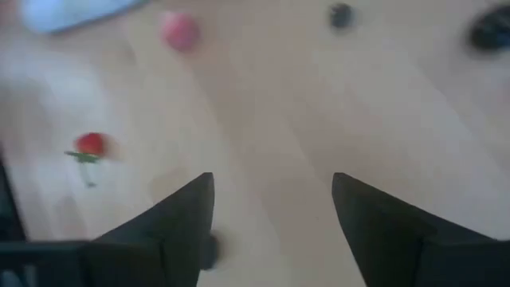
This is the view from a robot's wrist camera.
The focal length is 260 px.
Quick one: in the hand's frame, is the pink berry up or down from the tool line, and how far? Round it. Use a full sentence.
To bring the jaws onto the pink berry vertically in the wrist view, the gripper should travel 7 cm up.
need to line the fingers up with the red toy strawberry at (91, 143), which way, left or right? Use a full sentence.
Aligning the TCP with the red toy strawberry at (91, 143) requires a shift to the left.
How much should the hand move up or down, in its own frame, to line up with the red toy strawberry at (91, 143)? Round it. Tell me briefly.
Shift 4 cm down.
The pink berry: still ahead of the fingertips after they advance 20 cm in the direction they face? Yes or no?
No.
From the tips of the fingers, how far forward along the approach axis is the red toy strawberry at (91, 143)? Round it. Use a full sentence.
Along the gripper's pointing direction, the red toy strawberry at (91, 143) lies ahead of the fingertips by 15 cm.
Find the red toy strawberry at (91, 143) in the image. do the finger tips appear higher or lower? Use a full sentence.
The finger tips are lower in the image.
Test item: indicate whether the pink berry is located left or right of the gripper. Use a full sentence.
With respect to the fingers, the pink berry is located on the left.
